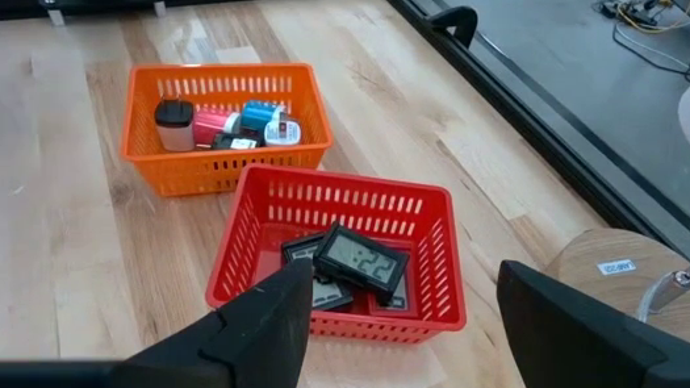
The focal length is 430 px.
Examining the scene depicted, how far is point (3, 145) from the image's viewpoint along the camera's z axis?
1.210 feet

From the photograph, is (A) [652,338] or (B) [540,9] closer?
(A) [652,338]

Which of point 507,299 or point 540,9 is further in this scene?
point 540,9

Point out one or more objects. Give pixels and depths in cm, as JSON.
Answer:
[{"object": "red basket", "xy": [341, 190], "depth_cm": 32.2}]

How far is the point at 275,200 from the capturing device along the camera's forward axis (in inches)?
12.99

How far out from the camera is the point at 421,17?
57.1 centimetres

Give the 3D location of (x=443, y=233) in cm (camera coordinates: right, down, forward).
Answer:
(7.0, 2.8, 30.0)

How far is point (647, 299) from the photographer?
274mm

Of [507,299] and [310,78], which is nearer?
[507,299]

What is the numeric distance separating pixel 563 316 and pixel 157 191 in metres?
0.326

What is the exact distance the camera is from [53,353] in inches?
10.46

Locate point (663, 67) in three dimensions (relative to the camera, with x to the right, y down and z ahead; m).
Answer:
(1.914, -0.760, 2.469)

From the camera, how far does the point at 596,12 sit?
2812mm

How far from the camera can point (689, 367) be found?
0.054m

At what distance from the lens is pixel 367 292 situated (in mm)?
303

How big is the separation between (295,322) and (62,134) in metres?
0.387

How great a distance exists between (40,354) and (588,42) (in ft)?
9.845

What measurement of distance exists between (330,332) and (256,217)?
0.342 feet
